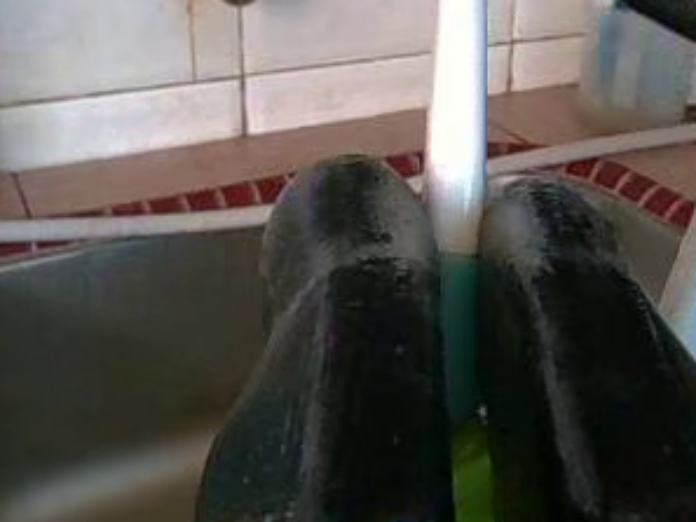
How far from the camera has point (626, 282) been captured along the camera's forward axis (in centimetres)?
7.5

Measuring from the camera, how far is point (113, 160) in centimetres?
53.0

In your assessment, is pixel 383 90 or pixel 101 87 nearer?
pixel 101 87

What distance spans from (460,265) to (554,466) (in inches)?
1.60

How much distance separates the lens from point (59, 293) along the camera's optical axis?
0.46 m

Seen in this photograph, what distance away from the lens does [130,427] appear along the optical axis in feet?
1.66

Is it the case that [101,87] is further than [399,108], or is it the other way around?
[399,108]

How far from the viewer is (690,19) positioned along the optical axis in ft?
0.45

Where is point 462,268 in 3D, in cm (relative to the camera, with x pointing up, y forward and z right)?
(-0.1, 10.1, 1.2)

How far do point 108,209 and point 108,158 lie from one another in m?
0.06

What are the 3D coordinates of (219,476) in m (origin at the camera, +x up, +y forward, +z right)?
(-0.015, 0.067, -0.009)

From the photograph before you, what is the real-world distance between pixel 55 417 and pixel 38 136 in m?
0.15

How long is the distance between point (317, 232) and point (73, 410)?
16.81 inches

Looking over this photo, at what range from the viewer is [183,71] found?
535 millimetres

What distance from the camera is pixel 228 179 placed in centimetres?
51.9

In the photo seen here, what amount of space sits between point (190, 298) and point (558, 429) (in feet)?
1.44

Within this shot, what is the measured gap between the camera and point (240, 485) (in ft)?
0.21

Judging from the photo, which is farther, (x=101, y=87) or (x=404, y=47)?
(x=404, y=47)

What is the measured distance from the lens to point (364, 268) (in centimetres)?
7.7

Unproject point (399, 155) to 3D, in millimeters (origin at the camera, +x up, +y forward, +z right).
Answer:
(62, 542, 29)

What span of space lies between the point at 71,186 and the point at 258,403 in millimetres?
458
